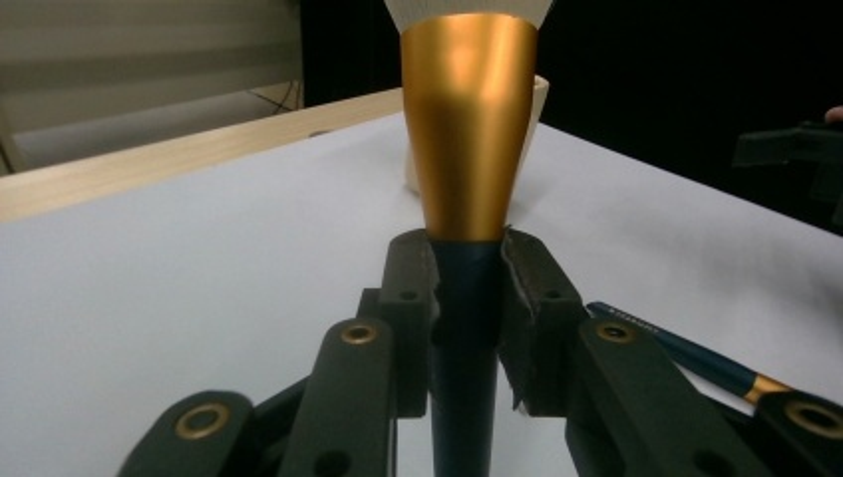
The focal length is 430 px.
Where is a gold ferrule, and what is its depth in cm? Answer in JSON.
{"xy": [466, 52], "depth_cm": 7.6}
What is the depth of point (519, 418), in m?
0.21
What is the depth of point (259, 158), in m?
0.38
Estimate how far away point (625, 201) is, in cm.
43.4
